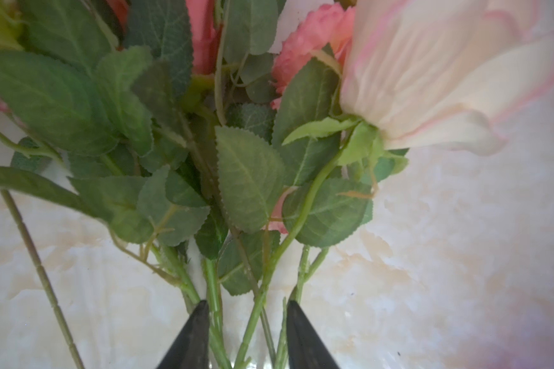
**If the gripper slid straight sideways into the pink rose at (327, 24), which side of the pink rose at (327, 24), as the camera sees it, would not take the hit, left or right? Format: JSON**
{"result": "right"}

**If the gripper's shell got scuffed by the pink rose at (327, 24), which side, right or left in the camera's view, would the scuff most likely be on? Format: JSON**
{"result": "right"}

